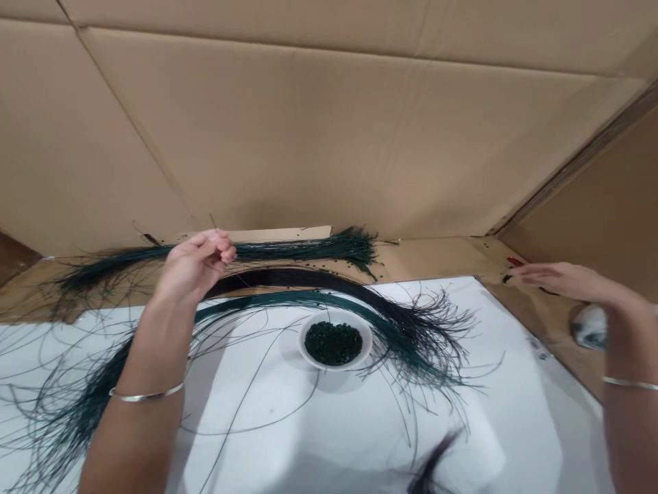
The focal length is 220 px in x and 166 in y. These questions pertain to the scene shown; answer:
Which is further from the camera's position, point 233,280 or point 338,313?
point 233,280

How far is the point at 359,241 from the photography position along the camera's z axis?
534mm

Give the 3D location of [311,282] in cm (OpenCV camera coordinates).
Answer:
(-3.8, 10.4, 47.8)

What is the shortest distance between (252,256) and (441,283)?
457 millimetres

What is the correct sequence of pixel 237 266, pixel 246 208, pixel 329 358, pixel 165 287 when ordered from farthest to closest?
pixel 237 266 → pixel 246 208 → pixel 329 358 → pixel 165 287

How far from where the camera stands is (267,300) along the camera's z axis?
44.2cm

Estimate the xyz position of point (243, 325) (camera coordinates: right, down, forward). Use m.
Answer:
(-0.155, 0.189, 0.399)

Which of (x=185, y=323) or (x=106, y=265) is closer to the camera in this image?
(x=185, y=323)

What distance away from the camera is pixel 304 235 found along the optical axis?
2.058ft

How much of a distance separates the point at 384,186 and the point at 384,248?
222mm

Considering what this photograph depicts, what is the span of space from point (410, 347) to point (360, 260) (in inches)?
9.90

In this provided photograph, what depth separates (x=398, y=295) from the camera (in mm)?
466

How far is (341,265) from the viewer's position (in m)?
0.522

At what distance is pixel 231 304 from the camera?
0.432 metres

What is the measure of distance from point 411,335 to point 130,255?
633 millimetres

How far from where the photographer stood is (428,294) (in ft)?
1.565

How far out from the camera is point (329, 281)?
1.584ft

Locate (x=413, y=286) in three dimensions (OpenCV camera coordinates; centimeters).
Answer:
(19.3, 12.2, 49.3)

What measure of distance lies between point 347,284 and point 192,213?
0.374 meters

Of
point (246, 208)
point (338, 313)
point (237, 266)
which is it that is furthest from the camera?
point (237, 266)

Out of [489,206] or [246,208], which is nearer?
[246,208]

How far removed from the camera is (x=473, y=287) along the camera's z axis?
0.505m

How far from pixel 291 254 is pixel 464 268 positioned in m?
0.441
